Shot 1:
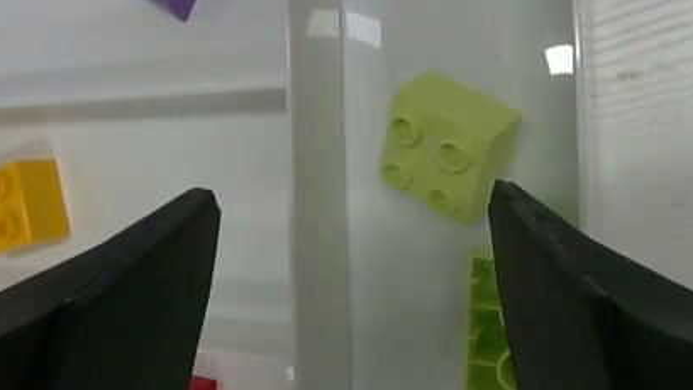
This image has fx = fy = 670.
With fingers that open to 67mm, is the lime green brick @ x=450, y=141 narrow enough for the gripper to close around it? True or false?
True.

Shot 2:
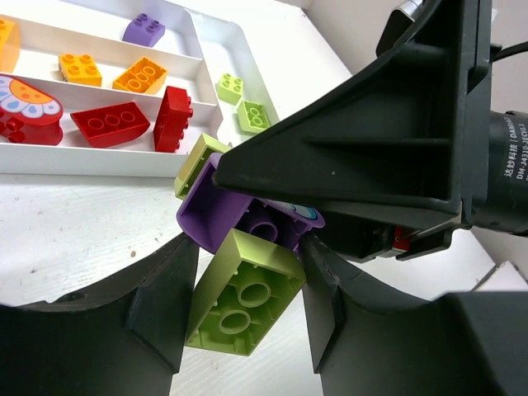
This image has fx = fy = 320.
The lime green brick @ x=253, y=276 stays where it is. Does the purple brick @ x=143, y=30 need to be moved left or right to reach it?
Right.

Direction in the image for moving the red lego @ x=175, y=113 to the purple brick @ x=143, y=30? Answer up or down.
Up.

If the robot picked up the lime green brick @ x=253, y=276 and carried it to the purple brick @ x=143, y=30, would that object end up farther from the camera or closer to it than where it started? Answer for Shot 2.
Farther.

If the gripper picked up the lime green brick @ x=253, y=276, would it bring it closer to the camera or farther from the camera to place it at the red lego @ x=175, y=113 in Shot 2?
Farther.

